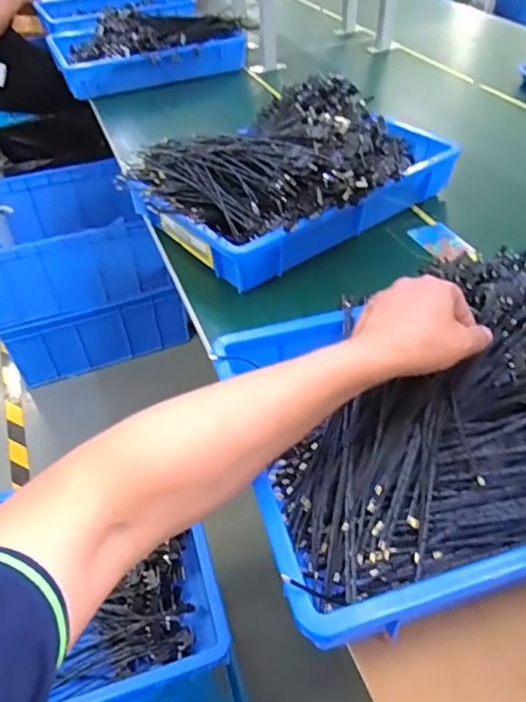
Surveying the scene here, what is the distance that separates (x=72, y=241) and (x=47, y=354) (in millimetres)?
385

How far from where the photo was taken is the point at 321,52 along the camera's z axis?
141.3 centimetres

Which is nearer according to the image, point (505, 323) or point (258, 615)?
point (505, 323)

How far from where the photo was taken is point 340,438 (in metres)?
0.484

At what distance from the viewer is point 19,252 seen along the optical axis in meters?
1.403

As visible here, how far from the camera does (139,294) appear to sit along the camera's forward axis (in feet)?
5.234

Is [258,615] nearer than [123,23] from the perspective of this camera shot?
Yes

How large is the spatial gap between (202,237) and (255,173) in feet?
0.362

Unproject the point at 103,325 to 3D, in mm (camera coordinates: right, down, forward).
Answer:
(-483, -76, 1635)

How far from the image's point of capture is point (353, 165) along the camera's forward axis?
2.320ft

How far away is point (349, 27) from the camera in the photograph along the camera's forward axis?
156.4 centimetres

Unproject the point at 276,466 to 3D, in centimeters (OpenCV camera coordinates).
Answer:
(1.3, 10.7, 50.0)

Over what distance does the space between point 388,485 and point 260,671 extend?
0.760 meters

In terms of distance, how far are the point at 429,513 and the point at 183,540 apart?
0.379 metres

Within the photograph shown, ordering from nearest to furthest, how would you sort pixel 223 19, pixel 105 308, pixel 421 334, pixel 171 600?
pixel 421 334
pixel 171 600
pixel 223 19
pixel 105 308

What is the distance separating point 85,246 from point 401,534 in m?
1.271

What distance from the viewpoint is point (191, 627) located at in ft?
2.208

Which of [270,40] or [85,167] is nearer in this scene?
[270,40]

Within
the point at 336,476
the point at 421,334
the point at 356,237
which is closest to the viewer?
the point at 421,334

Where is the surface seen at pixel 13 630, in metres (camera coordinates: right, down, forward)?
(-0.104, 0.117, 0.226)

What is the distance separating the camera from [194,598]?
70.3cm

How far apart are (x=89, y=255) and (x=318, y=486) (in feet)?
4.013

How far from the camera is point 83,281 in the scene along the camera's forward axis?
60.32 inches
